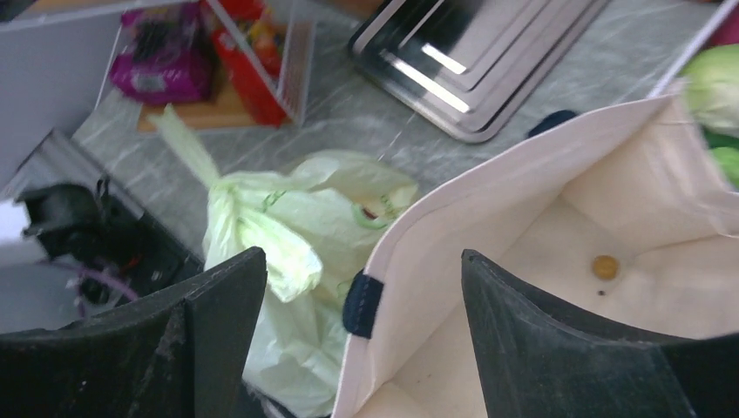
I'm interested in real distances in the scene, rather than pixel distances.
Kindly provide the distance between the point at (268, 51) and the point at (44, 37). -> 15.5 in
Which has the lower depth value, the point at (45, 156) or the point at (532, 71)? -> the point at (532, 71)
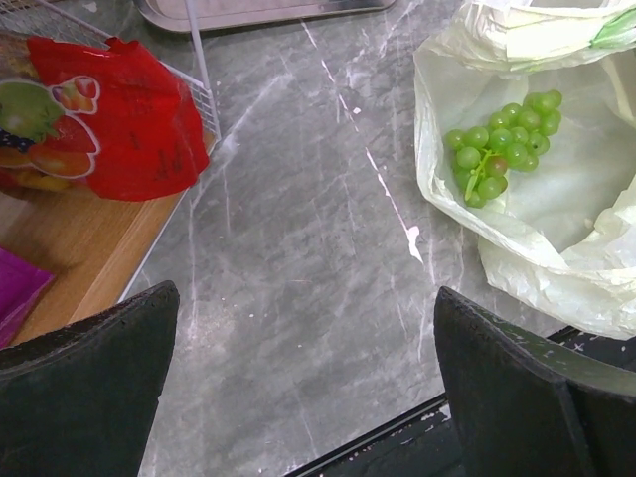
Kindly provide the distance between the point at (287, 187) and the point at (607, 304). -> 9.7 in
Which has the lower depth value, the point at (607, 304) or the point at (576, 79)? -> the point at (607, 304)
